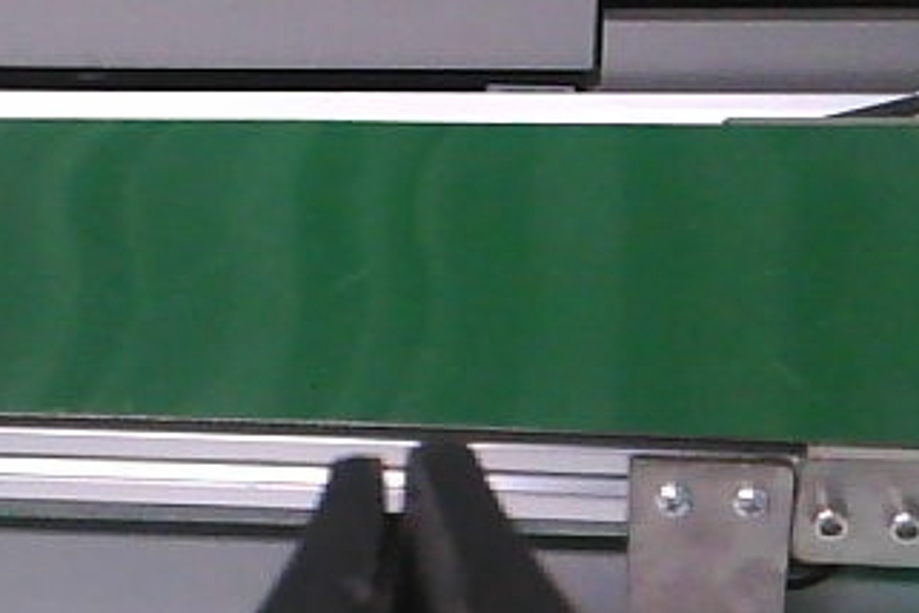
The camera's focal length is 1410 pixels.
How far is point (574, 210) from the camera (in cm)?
37.8
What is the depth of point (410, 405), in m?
0.306
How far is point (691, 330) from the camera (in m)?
0.326
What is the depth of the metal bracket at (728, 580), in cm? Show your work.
Actual size ≈ 3.3 cm
Opposite edges: (628, 577), (786, 583)
Size in the image = √((786 - 628)² + (583 - 577)²) = 158 px
Distance from the camera = focal length × actual size / size in the image = 1410 × 3.3 / 158 = 29.4 cm
